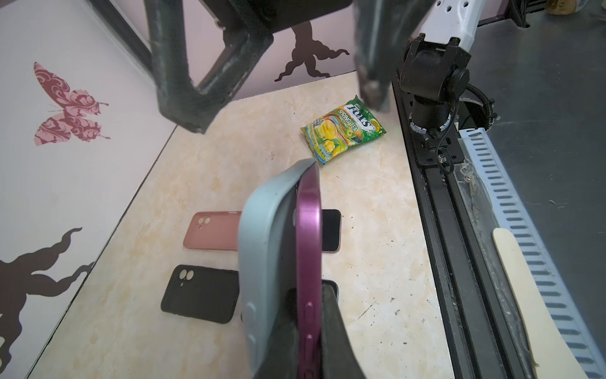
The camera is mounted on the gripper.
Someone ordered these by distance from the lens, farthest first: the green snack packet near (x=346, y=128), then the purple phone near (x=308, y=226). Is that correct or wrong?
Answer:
correct
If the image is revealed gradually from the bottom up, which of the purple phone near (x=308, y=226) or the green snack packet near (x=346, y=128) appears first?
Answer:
the purple phone
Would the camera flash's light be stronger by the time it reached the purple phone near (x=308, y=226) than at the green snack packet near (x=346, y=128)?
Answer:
yes
